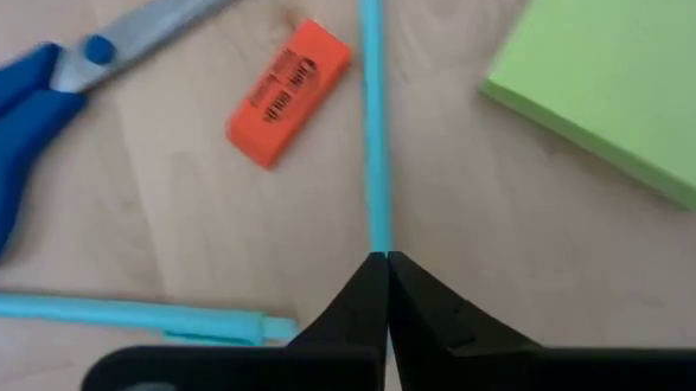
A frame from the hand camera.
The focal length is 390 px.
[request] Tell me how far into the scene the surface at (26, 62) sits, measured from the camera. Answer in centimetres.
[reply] Close to 13.7 cm.
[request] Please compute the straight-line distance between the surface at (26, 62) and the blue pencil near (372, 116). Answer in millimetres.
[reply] The distance is about 126 mm.
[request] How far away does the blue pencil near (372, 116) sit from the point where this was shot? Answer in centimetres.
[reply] That's 12.3 cm.
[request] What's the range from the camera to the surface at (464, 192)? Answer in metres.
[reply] Maybe 0.121 m.
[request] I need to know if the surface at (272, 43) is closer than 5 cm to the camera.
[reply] nope
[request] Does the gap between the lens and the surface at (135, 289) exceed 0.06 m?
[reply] yep
